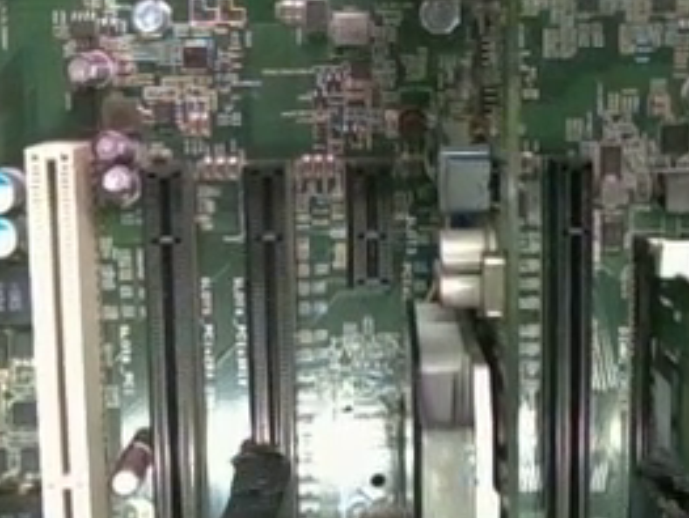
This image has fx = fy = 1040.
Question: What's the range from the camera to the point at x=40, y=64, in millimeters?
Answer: Measured from the camera, the point at x=40, y=64 is 209 mm away.

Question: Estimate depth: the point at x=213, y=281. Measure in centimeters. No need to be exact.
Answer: The distance from the camera to the point at x=213, y=281 is 22 cm.

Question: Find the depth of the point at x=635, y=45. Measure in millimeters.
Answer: The z-distance from the camera to the point at x=635, y=45 is 207 mm.

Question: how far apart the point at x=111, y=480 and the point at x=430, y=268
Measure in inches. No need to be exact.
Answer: The straight-line distance between the point at x=111, y=480 and the point at x=430, y=268 is 3 in.

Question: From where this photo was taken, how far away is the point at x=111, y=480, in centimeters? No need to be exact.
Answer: Looking through the camera, the point at x=111, y=480 is about 22 cm away.

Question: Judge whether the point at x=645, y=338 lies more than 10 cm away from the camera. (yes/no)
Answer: Yes.

